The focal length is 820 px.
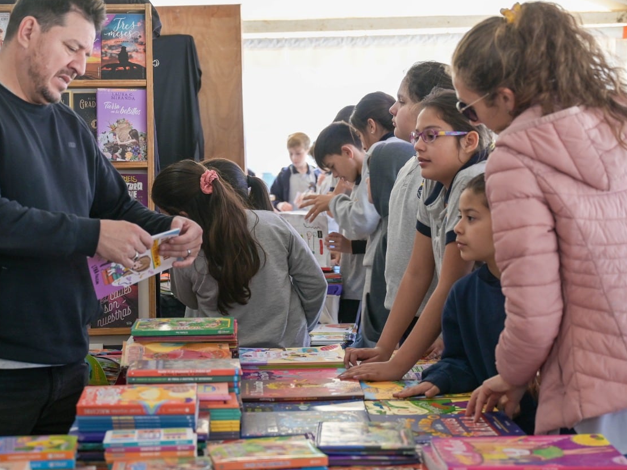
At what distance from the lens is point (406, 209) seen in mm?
2565

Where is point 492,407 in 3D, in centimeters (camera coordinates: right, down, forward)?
(38, 37, 176)

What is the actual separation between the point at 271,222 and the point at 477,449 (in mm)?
1245

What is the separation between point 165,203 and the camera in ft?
8.13

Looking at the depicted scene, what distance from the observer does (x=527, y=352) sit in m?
1.51

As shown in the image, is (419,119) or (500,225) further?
(419,119)

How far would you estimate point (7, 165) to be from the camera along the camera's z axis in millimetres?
1756

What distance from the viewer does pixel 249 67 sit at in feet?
25.7

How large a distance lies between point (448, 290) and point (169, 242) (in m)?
0.71

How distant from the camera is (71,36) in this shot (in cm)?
186

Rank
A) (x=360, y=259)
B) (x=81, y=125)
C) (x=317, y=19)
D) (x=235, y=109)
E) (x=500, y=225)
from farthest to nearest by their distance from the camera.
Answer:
1. (x=317, y=19)
2. (x=235, y=109)
3. (x=360, y=259)
4. (x=81, y=125)
5. (x=500, y=225)

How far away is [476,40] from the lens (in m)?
1.55

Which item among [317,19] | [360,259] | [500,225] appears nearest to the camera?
[500,225]

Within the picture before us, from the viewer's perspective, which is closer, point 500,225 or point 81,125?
point 500,225

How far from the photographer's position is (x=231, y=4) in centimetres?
534

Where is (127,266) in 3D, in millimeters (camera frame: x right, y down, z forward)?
(-412, 70, 1811)

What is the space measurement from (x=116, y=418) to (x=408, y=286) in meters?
1.08

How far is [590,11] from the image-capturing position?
776 centimetres

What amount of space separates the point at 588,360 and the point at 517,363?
0.42 feet

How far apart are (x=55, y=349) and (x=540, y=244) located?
1.06m

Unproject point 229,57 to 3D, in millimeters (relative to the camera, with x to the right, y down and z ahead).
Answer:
(-543, -1155, 5341)

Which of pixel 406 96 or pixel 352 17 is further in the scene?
pixel 352 17

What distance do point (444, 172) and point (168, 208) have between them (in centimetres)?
85
